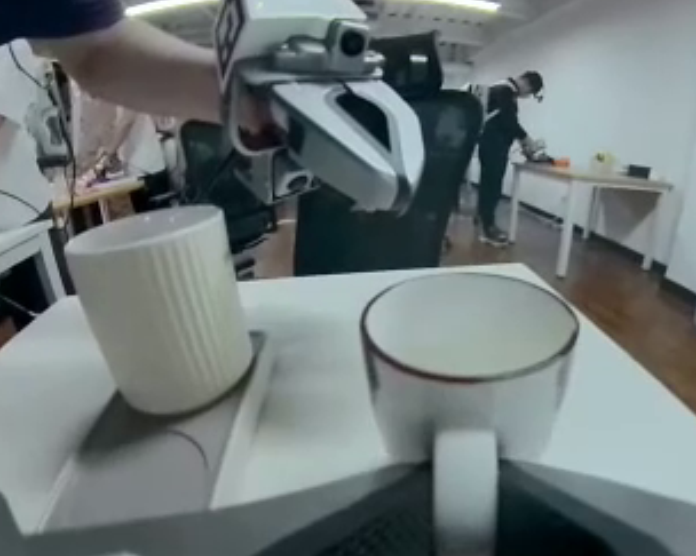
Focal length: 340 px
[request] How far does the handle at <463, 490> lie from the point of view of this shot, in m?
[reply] 0.088 m
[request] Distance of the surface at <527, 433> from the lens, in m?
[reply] 0.097 m
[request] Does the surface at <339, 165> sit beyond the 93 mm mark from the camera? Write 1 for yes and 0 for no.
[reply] 1
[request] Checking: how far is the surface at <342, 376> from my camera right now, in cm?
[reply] 27.4 cm
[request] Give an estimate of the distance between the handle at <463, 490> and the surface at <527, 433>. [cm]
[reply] 3.0 cm
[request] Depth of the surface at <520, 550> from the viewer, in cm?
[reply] 7.3 cm
